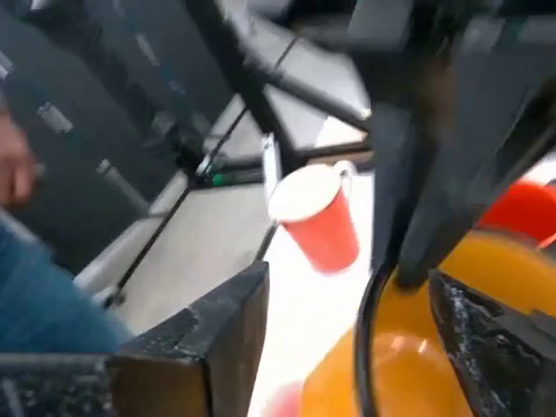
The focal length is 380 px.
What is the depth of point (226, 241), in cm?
210.6
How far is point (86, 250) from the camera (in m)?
2.48
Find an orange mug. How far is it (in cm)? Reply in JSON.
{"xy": [309, 198], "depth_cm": 44.8}
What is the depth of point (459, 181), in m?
0.11
